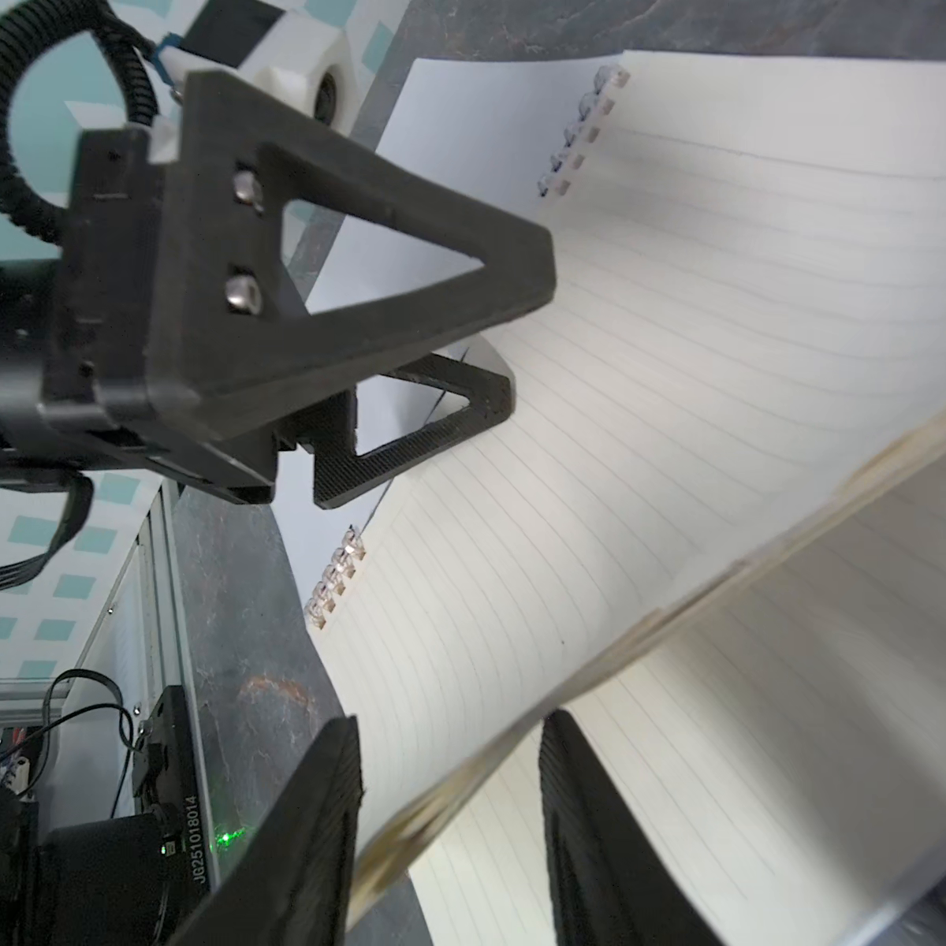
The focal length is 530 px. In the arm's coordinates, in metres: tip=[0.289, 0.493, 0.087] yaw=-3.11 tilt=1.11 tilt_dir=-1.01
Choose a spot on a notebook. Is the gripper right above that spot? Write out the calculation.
Notebook: at (847, 244)
Where the gripper would land: (638, 745)
Gap right in the image ≈ 0.073 m
Gap up in the image ≈ 0.105 m
Image right, in the arm's axes = (cos(yaw), sin(yaw)) = (cos(-3.11), sin(-3.11)) = (-1.000, -0.032)
Image up, in the arm's axes = (-sin(yaw), cos(yaw)) = (0.032, -1.000)
Move = gap right * image right + gap up * image up = 0.073 * (-1.000, -0.032) + 0.105 * (0.032, -1.000) = (-0.070, -0.107) m
Target = tip + move = (0.289, 0.493) + (-0.070, -0.107) = (0.219, 0.386) m
Length of the move = sqrt((-0.070)^2 + (-0.107)^2) = 0.128 m
Lined up (within 0.02 m)? 0.128 >= 0.02, so no
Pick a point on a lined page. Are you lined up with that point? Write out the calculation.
Lined page: at (810, 743)
Where the gripper would land: (638, 745)
Gap right in the image ≈ 0.040 m
Gap up in the image ≈ 0.003 m
Image right, in the arm's axes = (cos(yaw), sin(yaw)) = (cos(-3.11), sin(-3.11)) = (-1.000, -0.032)
Image up, in the arm's axes = (-sin(yaw), cos(yaw)) = (0.032, -1.000)
Move = gap right * image right + gap up * image up = 0.040 * (-1.000, -0.032) + 0.003 * (0.032, -1.000) = (-0.040, -0.004) m
Target = tip + move = (0.289, 0.493) + (-0.040, -0.004) = (0.249, 0.489) m
Length of the move = sqrt((-0.040)^2 + (-0.004)^2) = 0.040 m
Lined up (within 0.02 m)? 0.040 >= 0.02, so no
